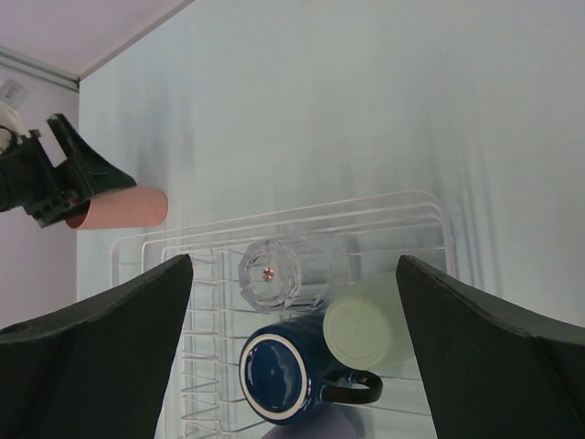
Input: Should the jaws be shifted right to match up with the dish rack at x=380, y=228?
Output: yes
Input: What is the projected distance from the fingertips to the dish rack along the approach direction?
Output: 14.8 cm
Input: Current distance from fingertips to the blue mug?
Output: 18.3 cm
